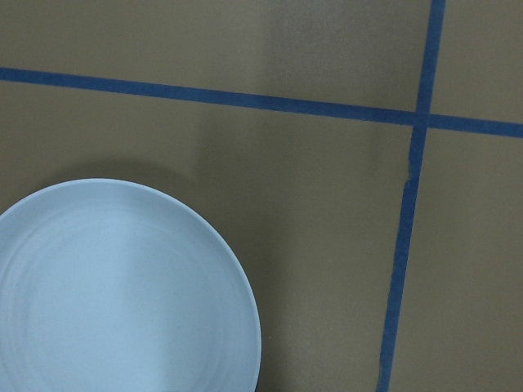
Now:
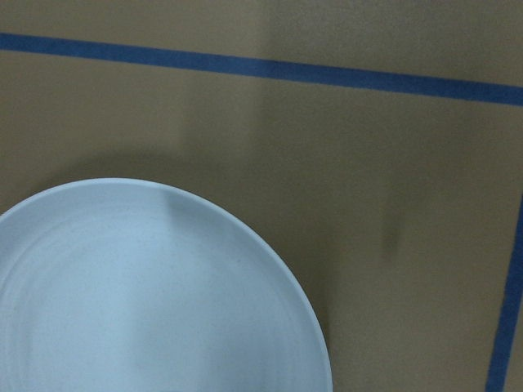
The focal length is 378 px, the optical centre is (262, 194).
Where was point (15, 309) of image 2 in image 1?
[16, 284]
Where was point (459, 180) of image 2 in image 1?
[358, 180]
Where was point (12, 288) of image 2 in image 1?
[15, 267]
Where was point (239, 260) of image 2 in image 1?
[193, 242]
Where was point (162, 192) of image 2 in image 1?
[133, 189]
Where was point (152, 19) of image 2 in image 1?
[127, 59]
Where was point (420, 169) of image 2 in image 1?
[329, 171]
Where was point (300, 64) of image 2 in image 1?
[239, 94]
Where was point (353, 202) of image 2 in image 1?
[280, 197]
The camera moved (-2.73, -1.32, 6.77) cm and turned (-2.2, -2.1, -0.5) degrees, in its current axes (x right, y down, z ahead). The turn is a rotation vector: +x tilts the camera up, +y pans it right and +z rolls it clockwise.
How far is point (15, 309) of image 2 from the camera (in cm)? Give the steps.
Same point in image 1: (16, 284)
Lens distortion: small
With the camera's turn undone = (16, 284) rotated by (2.2, 2.1, 0.5) degrees = (36, 265)
Disparity in y = 265 - 309 = -44 px
Pixels from centre = 265 - 194 = 71 px
Depth = (focal length * move down - pixels from centre * move ahead) / disparity = (378 * (-1.32) - 71 * 6.77) / (-44) = (-498.96 - 480.67) / (-44) = -979.63 / (-44) = 22.3 cm
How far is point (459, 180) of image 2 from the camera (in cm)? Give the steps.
Same point in image 1: (358, 180)
Lens distortion: small
With the camera's turn undone = (358, 180) rotated by (2.2, 2.1, 0.5) degrees = (373, 166)
Disparity in x = 373 - 459 = -86 px
Pixels from centre = 373 - 262 = 111 px
Depth = (focal length * move right - pixels from centre * move ahead) / disparity = (378 * (-2.73) - 111 * 6.77) / (-86) = (-1031.94 - 751.47) / (-86) = -1783.41 / (-86) = 20.7 cm
